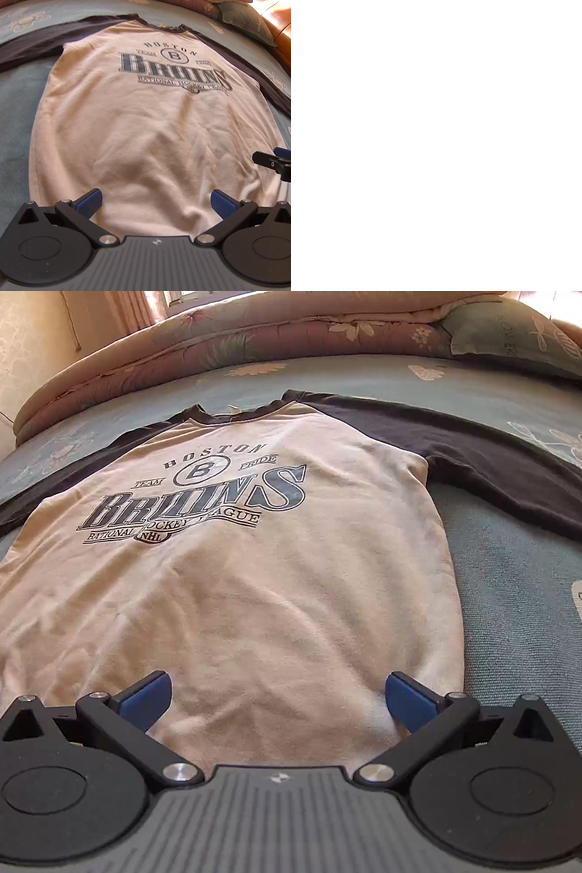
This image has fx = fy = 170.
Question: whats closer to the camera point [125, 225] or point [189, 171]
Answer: It looks like point [125, 225] is nearer.

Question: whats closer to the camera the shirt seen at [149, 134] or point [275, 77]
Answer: It looks like the shirt seen at [149, 134] is nearer.

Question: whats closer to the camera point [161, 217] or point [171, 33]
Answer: It looks like point [161, 217] is nearer.

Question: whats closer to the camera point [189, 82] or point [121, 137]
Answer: It looks like point [121, 137] is nearer.

